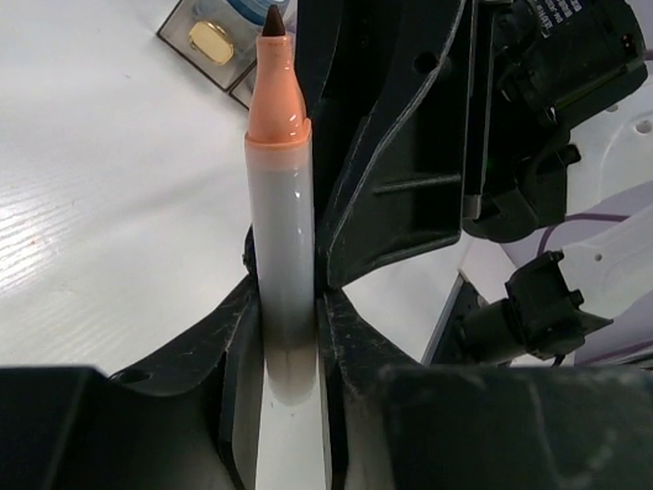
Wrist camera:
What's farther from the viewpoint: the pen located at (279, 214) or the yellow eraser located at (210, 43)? the yellow eraser
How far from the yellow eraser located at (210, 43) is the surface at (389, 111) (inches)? 12.1 in
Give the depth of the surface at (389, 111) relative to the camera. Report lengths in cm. 14.7 cm
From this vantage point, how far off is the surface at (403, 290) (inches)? 20.2 in
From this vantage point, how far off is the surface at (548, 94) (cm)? 23.0 cm
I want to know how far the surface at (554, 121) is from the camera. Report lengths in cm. 24.9 cm
